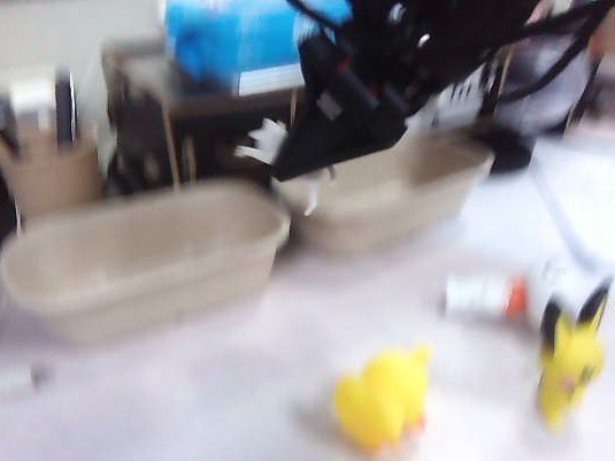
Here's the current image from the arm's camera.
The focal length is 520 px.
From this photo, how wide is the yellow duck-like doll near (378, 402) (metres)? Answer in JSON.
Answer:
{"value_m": 0.044}
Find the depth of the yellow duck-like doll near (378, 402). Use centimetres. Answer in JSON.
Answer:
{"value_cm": 24.5}
